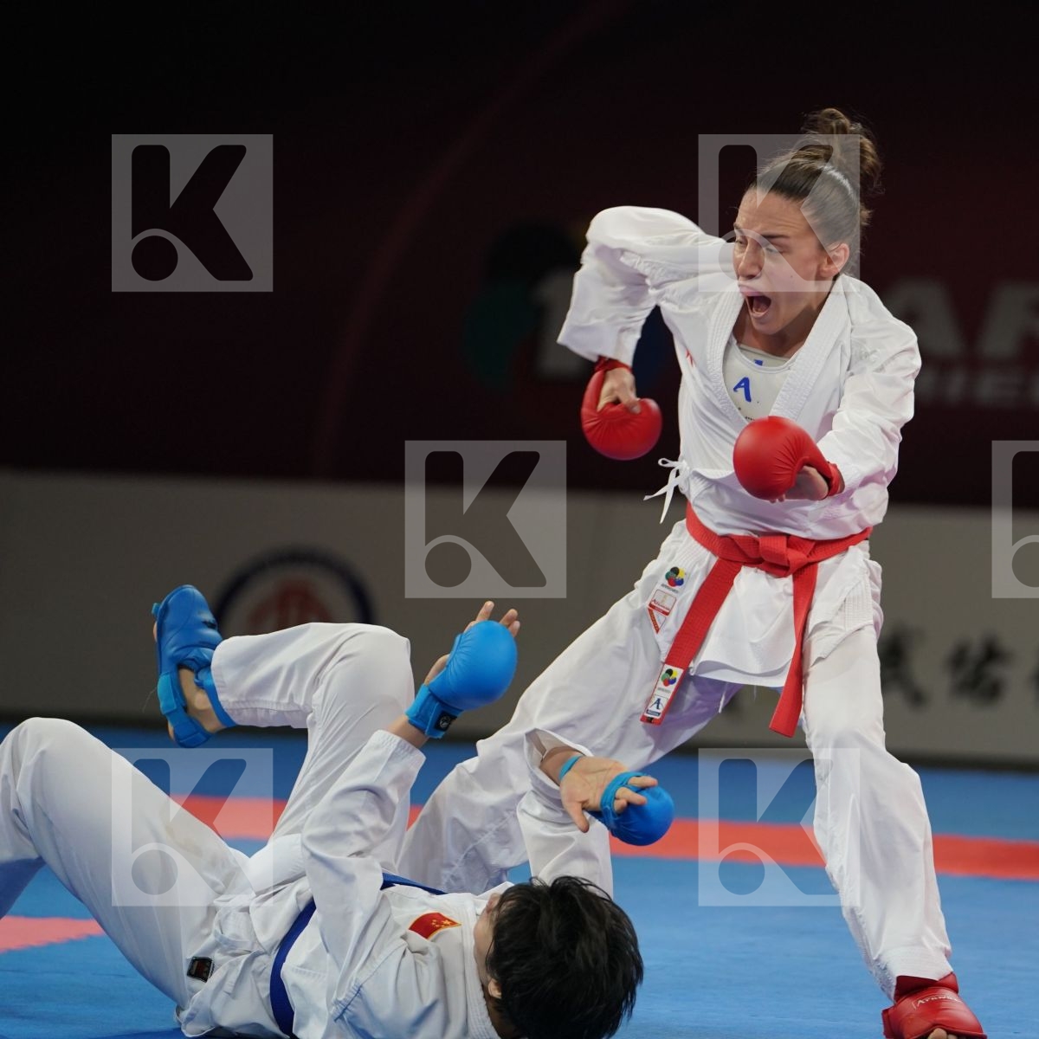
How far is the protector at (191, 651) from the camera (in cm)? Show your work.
Opposite edges: (178, 586), (200, 744)
True size ~ 23.9 cm
Apparent size = sqrt((200 - 178)**2 + (744 - 586)**2) = 160 px
Focal length ~ 7880 px
Depth = focal length * true size / apparent size = 7880 * 23.9 / 160 = 1177.1 cm
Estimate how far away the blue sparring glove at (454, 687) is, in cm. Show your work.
Opposite edges: (506, 627), (427, 738)
True size ~ 19.8 cm
Apparent size = sqrt((506 - 427)**2 + (738 - 627)**2) = 136 px
Depth = focal length * true size / apparent size = 7880 * 19.8 / 136 = 1147.2 cm
